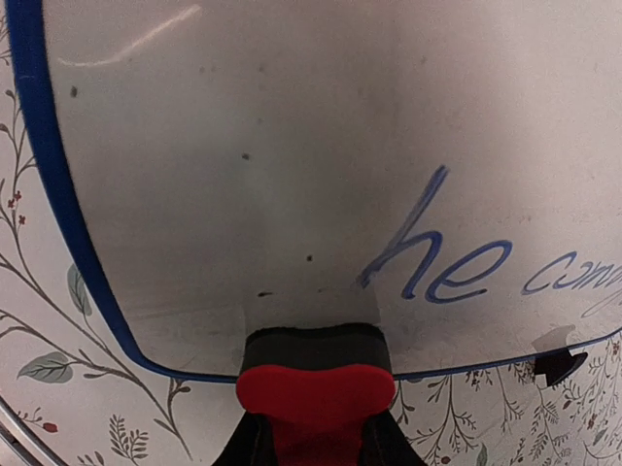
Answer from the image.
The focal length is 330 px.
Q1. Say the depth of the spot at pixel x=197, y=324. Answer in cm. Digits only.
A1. 7.8

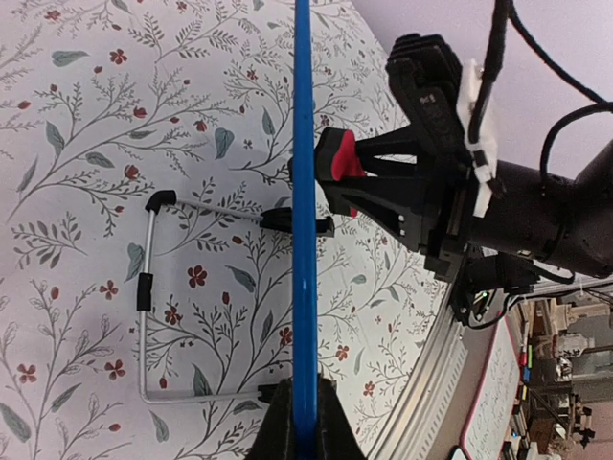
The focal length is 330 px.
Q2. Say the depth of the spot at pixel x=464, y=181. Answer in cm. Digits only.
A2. 16.8

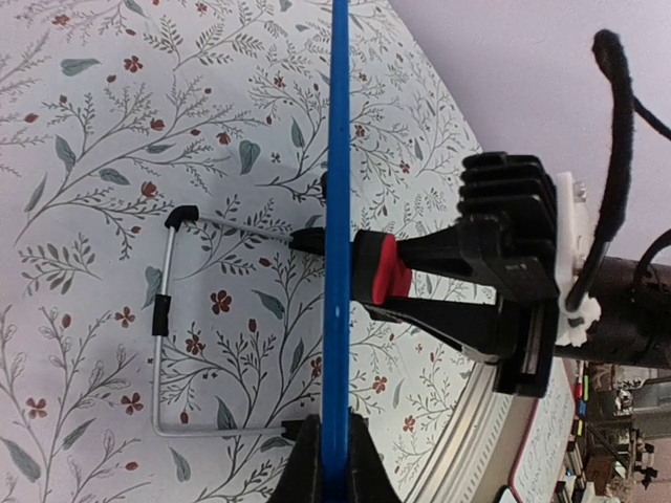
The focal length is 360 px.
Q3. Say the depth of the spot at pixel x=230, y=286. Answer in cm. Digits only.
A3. 24.6

